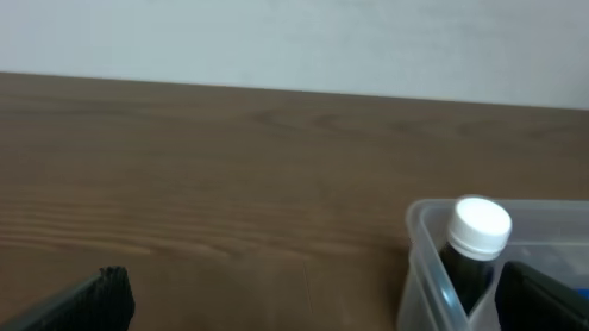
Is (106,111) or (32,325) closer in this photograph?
(32,325)

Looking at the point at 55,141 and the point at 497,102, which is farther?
the point at 497,102

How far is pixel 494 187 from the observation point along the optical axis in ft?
1.419

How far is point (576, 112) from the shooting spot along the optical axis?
63.0cm

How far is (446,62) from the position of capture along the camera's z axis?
58.7 cm

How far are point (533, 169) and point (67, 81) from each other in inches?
26.25

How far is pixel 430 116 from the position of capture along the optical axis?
1.889 feet

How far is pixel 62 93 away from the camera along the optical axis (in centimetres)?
55.3

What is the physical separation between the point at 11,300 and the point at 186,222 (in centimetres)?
13.4

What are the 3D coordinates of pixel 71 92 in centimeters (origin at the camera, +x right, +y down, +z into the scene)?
(-32.1, -10.6, 55.9)

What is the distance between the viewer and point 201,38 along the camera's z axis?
0.565 m

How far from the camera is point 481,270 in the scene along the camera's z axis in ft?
0.681

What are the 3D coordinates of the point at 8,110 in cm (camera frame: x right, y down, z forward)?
(-37.0, -7.2, 50.4)

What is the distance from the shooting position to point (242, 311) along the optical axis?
28.4 centimetres

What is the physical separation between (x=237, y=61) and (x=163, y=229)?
321 mm

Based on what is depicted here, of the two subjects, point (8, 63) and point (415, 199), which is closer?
point (415, 199)

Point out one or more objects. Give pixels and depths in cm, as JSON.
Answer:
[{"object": "container", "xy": [431, 282], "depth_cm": 19.0}]

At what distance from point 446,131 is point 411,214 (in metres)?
0.350
